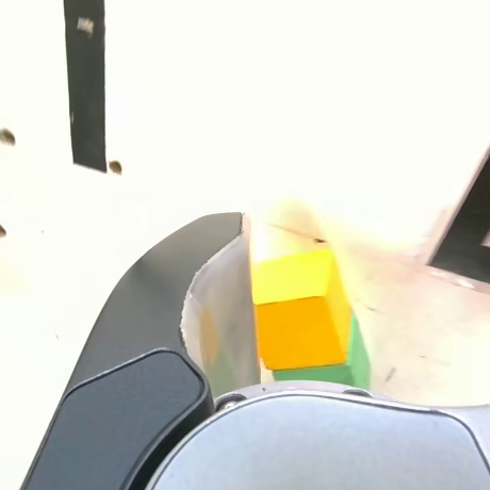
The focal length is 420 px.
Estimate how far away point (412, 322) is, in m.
0.22
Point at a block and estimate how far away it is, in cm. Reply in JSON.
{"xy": [297, 288], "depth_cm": 18.7}
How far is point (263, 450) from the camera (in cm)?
5.4
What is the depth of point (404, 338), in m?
0.23
